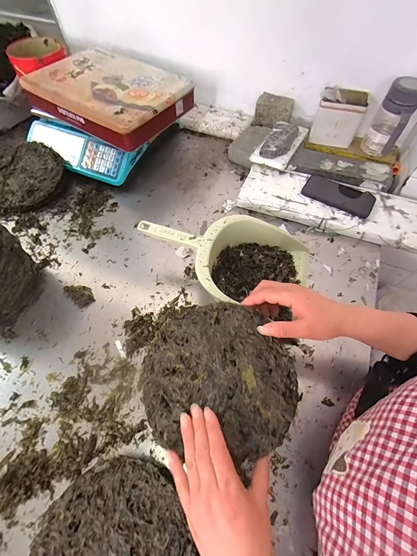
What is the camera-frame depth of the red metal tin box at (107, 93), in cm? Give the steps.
Opposite edges: (34, 70), (173, 123)
True size parallel to the image plane ~ 39.9 cm
Apparent size = sqrt((173 - 34)**2 + (123 - 70)**2) = 149 px
Focal length ~ 250 px
Depth = focal length * true size / apparent size = 250 * 39.9 / 149 = 66.9 cm
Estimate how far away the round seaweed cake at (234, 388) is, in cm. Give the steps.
Opposite edges: (244, 307), (244, 485)
True size parallel to the image plane ~ 23.2 cm
Apparent size = 485 - 307 = 178 px
Depth = focal length * true size / apparent size = 250 * 23.2 / 178 = 32.6 cm
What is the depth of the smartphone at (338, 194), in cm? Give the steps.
Opposite edges: (304, 185), (372, 208)
True size parallel to the image plane ~ 17.9 cm
Apparent size = sqrt((372 - 304)**2 + (208 - 185)**2) = 72 px
Depth = focal length * true size / apparent size = 250 * 17.9 / 72 = 62.2 cm
